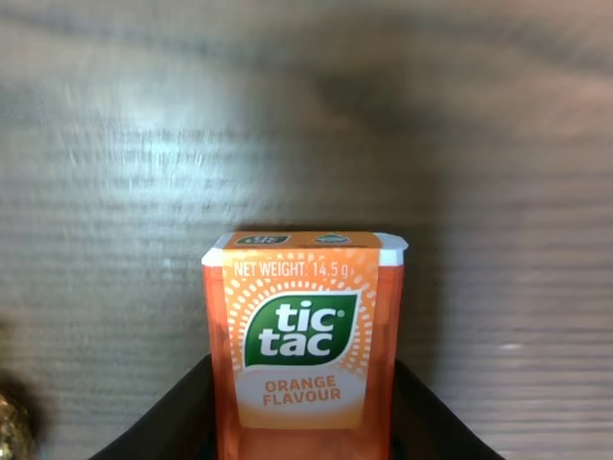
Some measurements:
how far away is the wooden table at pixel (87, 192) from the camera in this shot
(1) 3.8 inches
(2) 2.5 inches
(1) 3.8 inches
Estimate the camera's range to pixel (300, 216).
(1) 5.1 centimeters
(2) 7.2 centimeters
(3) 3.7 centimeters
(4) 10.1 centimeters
(4) 10.1 centimeters
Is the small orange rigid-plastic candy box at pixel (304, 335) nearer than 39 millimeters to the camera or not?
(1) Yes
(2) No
(2) No
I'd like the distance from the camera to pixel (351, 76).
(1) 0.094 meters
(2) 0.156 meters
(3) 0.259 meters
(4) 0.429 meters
(1) 0.094 meters
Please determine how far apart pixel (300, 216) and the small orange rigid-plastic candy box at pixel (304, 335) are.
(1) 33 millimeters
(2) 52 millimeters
(1) 33 millimeters
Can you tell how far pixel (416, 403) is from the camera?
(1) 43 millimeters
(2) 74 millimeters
(2) 74 millimeters
